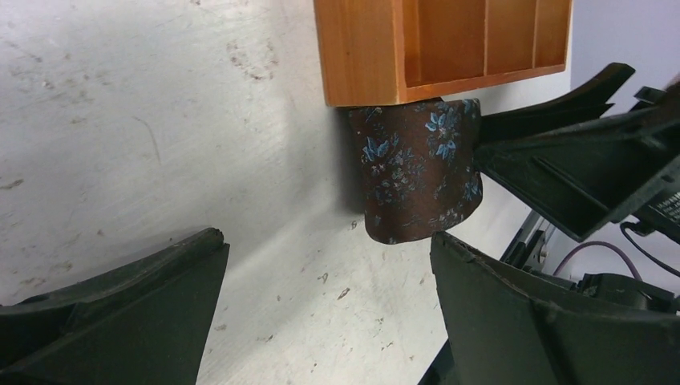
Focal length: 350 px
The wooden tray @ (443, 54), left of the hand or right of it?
right
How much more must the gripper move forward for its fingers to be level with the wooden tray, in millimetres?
132
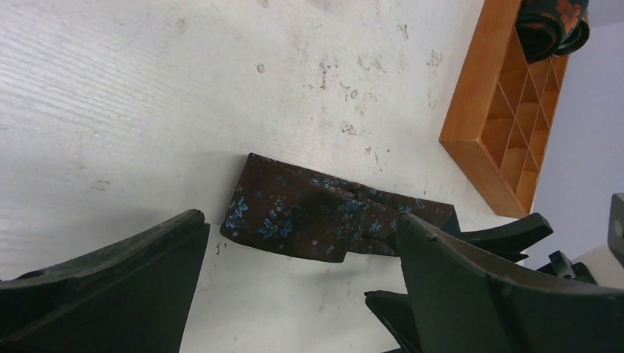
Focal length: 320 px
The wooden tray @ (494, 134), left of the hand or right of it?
right
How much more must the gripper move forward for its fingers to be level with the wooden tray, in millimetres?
253
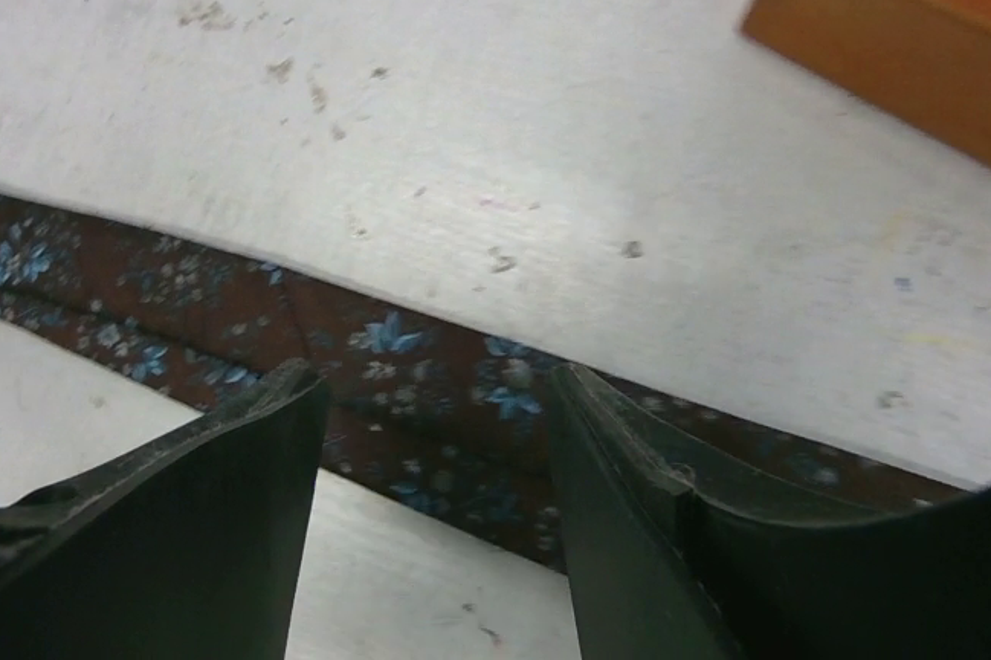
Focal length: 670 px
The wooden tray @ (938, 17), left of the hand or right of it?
right
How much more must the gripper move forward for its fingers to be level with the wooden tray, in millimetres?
53
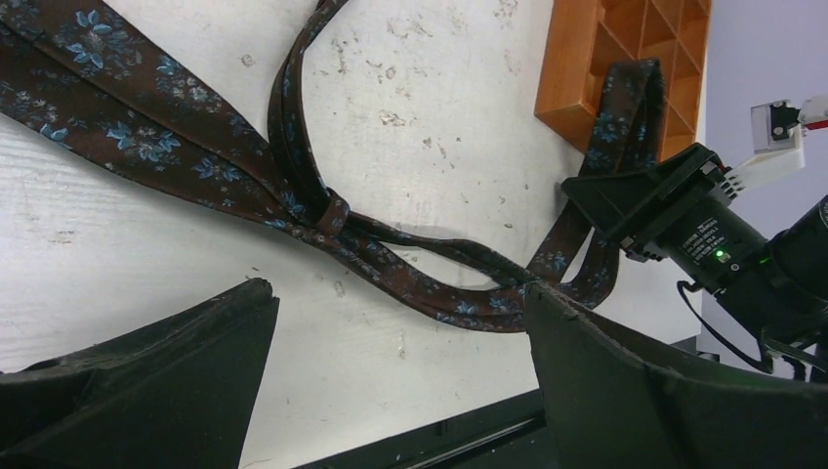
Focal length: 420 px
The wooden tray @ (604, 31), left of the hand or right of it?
right
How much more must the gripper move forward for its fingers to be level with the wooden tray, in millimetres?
319
